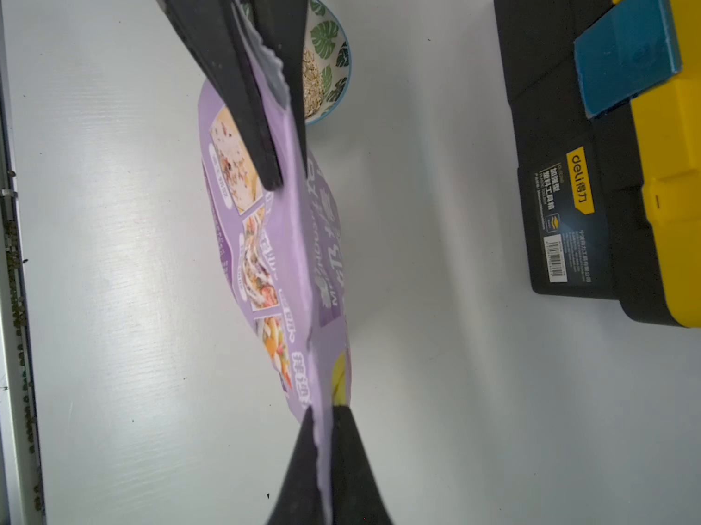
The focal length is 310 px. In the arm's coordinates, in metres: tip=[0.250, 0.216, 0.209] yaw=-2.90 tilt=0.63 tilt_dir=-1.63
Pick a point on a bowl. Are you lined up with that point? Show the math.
Bowl: pixel (326, 54)
Going straight down, the gripper lands at: (283, 333)
Error right in the image ≈ 0.029 m
Error up in the image ≈ 0.236 m
Image right, in the arm's axes = (cos(yaw), sin(yaw)) = (cos(-2.90), sin(-2.90)) = (-0.971, -0.239)
Image up, in the arm's axes = (-sin(yaw), cos(yaw)) = (0.239, -0.971)
Move = error right * image right + error up * image up = 0.029 * (-0.971, -0.239) + 0.236 * (0.239, -0.971) = (0.028, -0.236) m
Target = tip + move = (0.250, 0.216) + (0.028, -0.236) = (0.278, -0.020) m
Length of the move = sqrt(0.028^2 + (-0.236)^2) = 0.238 m
Lined up (within 0.02 m)? 0.238 >= 0.02, so no
